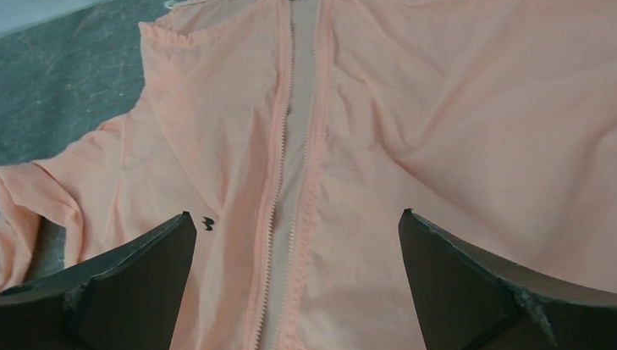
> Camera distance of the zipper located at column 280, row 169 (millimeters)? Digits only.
352
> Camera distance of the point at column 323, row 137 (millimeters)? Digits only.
344
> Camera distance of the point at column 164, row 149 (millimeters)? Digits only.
413
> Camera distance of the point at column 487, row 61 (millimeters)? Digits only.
314
